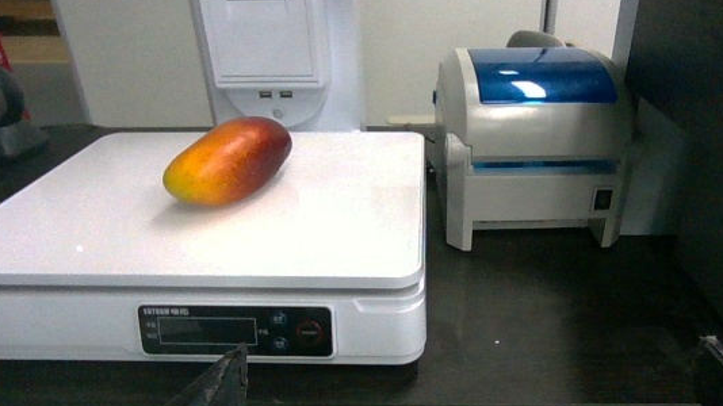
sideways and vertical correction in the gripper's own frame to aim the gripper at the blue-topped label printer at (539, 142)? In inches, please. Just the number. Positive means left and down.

[-4, 4]

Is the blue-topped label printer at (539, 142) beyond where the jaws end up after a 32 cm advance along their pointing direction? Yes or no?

Yes

